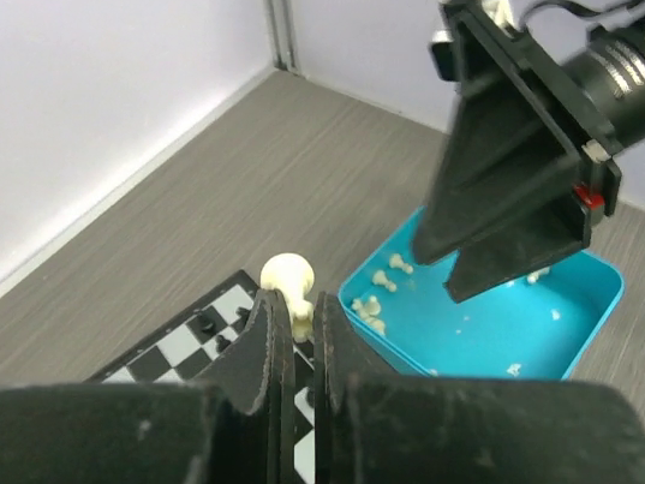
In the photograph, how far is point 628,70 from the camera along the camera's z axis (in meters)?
0.22

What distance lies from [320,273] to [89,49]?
0.35 meters

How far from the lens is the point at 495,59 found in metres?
0.21

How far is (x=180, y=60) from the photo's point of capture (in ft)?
1.99

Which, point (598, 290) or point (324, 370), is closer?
point (324, 370)

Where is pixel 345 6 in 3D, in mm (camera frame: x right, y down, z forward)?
(30, -313, 627)

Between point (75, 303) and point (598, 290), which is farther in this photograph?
point (75, 303)

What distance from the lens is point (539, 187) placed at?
19.6cm

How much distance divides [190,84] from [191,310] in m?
0.34

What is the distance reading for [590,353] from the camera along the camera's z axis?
1.381 ft

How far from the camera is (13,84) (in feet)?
1.49

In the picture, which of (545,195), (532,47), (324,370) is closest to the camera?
(324,370)

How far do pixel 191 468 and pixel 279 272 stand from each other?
0.396 ft

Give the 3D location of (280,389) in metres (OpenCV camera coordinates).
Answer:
(-0.007, 0.024, 0.078)

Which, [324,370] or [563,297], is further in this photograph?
[563,297]

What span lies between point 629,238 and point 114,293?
1.781 feet

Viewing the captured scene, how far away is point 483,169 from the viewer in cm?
21.4

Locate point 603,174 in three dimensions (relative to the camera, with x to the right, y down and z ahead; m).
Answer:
(0.127, -0.030, 0.214)

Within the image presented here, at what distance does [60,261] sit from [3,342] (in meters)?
0.10

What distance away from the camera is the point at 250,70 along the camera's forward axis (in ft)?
2.36

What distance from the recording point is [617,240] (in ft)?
1.60

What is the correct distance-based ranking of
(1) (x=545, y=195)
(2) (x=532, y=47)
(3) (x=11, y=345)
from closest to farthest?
1. (1) (x=545, y=195)
2. (2) (x=532, y=47)
3. (3) (x=11, y=345)

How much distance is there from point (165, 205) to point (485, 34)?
0.44 meters
